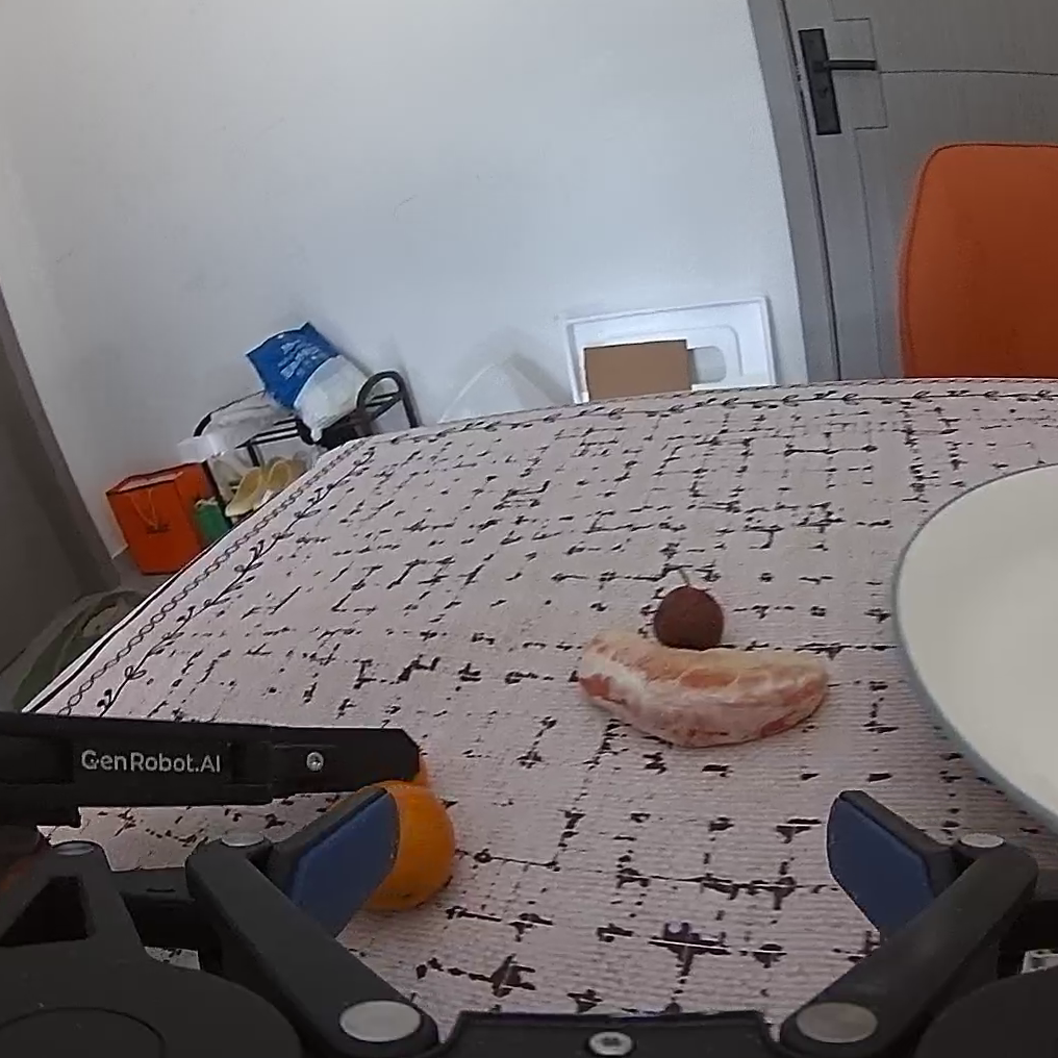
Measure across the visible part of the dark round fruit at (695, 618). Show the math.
Actual span: about 2.5 cm
Endpoints: (654, 618), (724, 618)
Apparent span = 724 - 654 = 70 px
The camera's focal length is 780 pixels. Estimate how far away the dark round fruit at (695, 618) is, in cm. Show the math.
Distance = focal length * actual span / apparent span = 780 * 2.5 / 70 = 27.9 cm
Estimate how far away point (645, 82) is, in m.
1.374
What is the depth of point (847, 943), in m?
0.173
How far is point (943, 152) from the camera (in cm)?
61.0
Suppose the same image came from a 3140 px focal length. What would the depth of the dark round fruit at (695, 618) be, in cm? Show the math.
Distance = focal length * actual span / apparent span = 3140 * 2.5 / 70 = 112.1 cm
